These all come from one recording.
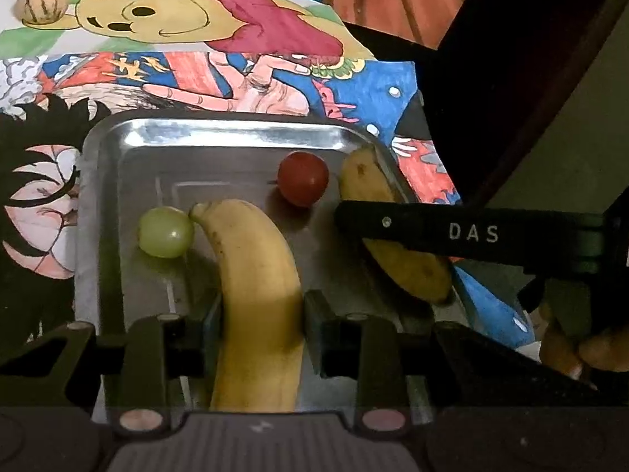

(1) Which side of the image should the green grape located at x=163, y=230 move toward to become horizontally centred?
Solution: Right
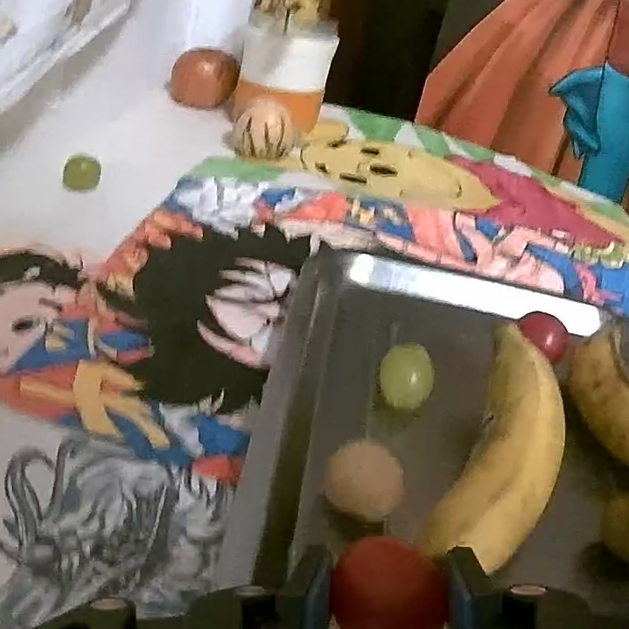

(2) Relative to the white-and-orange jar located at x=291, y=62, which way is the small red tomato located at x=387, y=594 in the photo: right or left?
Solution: Right
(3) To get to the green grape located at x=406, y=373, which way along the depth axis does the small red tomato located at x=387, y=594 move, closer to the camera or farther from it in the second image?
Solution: Farther
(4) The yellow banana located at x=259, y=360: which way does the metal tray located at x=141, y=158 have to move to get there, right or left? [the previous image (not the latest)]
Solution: Right
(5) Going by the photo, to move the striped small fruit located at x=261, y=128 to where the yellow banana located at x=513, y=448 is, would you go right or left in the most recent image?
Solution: Right
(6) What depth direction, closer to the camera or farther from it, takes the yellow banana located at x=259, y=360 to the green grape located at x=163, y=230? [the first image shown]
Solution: Farther
